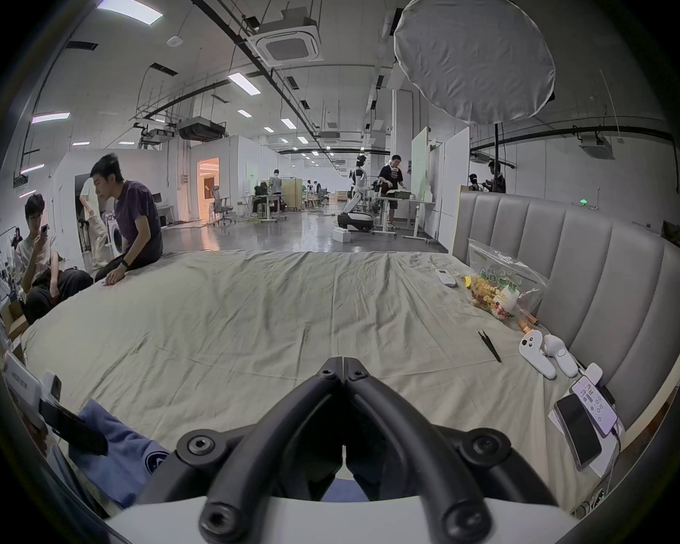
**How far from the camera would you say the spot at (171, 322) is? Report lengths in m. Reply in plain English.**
0.4 m, roughly.

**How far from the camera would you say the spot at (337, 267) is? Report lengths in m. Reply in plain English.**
0.8 m, roughly.

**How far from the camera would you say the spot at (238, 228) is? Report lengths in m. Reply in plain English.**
4.7 m, roughly.

